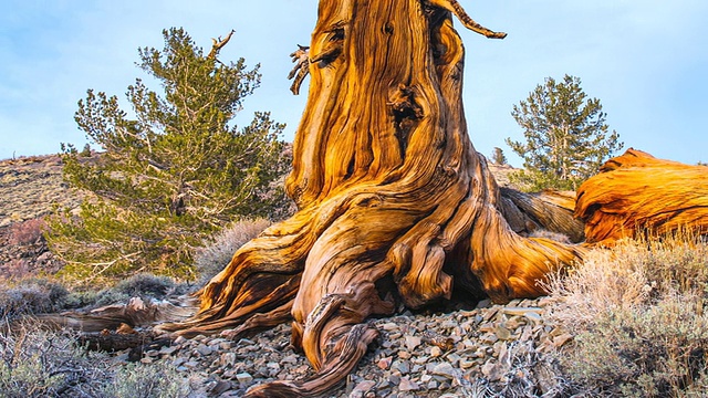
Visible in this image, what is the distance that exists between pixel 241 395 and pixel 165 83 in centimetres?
1413

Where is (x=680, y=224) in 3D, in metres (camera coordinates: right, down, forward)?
(3.45, 0.27, 5.16)

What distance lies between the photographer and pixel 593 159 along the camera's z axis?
65.1 ft

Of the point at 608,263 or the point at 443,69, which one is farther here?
the point at 443,69

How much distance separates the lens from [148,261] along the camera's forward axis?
12375mm

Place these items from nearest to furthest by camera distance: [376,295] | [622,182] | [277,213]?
[376,295], [622,182], [277,213]

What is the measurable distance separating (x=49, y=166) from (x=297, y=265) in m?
33.0

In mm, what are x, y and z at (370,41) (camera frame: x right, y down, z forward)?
(196, -1931, 5984)

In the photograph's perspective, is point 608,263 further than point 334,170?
No

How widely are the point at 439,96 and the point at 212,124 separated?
861 centimetres

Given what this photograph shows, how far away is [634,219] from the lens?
552cm

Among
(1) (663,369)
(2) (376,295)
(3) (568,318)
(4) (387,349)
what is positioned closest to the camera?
(1) (663,369)

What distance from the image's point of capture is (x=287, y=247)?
547 centimetres

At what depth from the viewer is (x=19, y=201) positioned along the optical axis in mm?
24609

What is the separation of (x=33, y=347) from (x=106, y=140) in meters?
11.2

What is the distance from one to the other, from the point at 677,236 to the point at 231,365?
4.21 m

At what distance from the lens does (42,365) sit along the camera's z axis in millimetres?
2760

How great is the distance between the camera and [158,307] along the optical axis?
18.6 feet

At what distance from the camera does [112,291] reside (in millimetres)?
7156

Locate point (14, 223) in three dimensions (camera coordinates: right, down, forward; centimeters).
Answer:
(-1415, 104, 2039)

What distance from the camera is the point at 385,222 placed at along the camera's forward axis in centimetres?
513

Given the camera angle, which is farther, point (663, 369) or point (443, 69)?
point (443, 69)

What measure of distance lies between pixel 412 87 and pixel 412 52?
0.51 meters
